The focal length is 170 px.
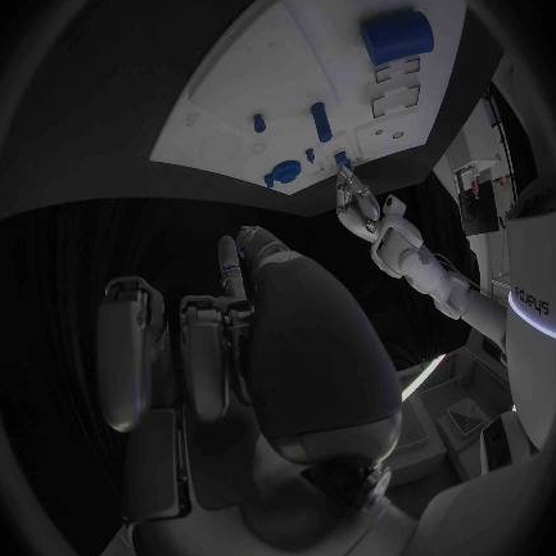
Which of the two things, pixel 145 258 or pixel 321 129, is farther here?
pixel 145 258

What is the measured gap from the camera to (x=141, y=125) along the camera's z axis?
12.9 centimetres

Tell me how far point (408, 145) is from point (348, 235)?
2.606 feet

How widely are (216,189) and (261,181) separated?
10.4cm

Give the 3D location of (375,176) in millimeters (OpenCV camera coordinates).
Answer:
(318, -262, 473)

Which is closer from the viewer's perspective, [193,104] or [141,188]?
[193,104]

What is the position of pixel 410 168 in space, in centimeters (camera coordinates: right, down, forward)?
(42.4, -27.8, 41.6)

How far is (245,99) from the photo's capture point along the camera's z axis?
13.8 centimetres

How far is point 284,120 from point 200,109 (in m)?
0.10

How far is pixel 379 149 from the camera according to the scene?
29.8 centimetres

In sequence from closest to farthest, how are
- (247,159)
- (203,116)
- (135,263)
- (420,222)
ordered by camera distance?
(203,116)
(247,159)
(135,263)
(420,222)

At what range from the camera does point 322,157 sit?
1.041 feet

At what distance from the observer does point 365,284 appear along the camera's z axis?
1.06 meters

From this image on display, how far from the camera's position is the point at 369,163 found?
14.91 inches

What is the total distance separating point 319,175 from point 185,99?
350 millimetres

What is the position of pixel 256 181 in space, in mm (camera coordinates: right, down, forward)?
(-48, -174, 362)

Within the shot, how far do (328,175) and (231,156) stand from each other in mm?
272

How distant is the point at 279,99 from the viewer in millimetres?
148

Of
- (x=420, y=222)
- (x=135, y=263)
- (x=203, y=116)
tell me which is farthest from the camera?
(x=420, y=222)

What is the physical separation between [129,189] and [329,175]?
45.2 centimetres

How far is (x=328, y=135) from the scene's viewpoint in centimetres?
16.8

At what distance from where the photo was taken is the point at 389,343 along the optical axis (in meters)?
1.07
